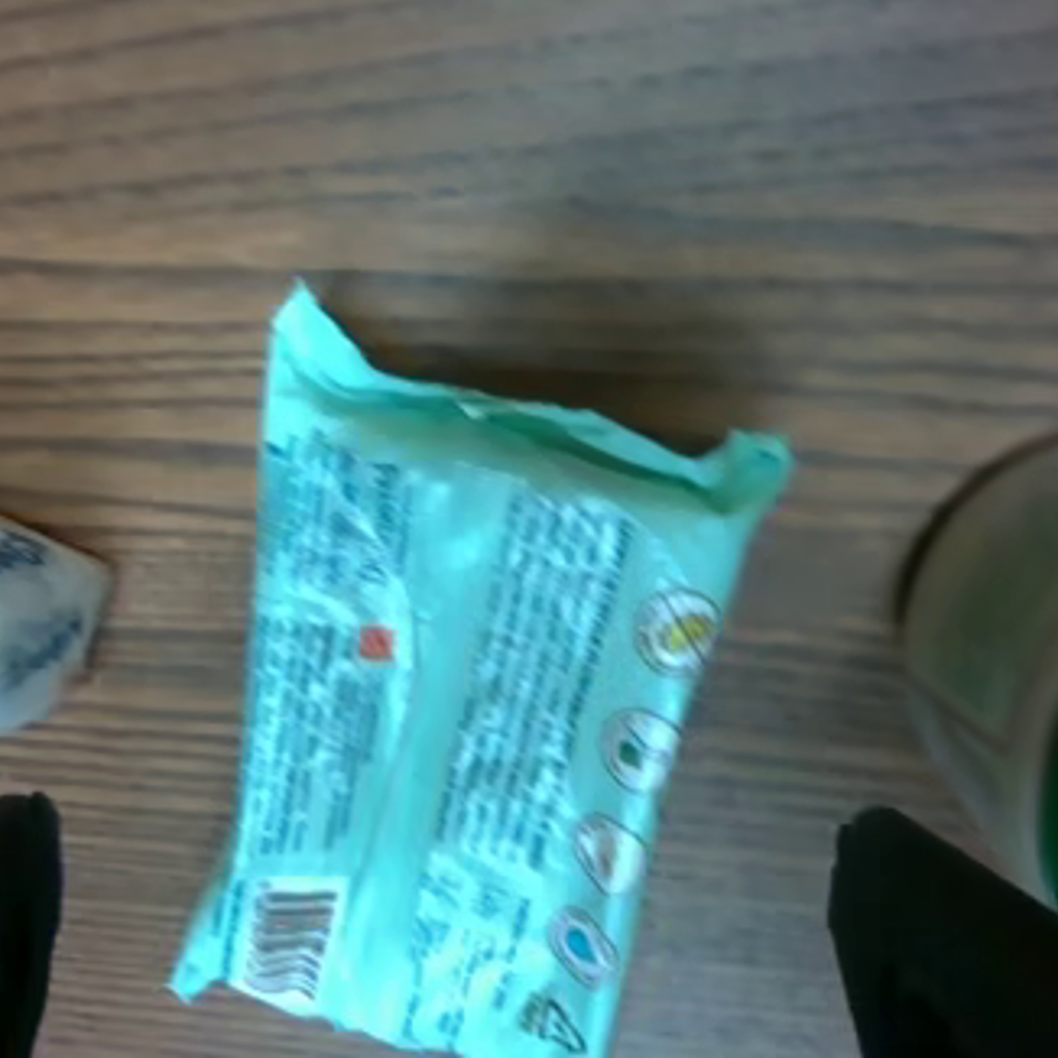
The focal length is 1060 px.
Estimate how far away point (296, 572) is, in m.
0.15
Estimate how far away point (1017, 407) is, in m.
0.16
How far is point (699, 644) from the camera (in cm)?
14.7
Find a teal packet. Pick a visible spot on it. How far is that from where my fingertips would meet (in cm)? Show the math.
Where the fingertips would meet: pixel (452, 857), depth ≈ 9.5 cm
Teal packet: pixel (481, 715), depth ≈ 15.8 cm
Forward = object depth - fingertip depth = 15.8 - 9.5 = 6.3 cm
Right of the fingertips ≈ 0.4 cm
Down from the fingertips ≈ 0.2 cm
Distance = √(forward² + right² + down²) = √(6.3² + 0.4² + 0.2²) = 6.3 cm
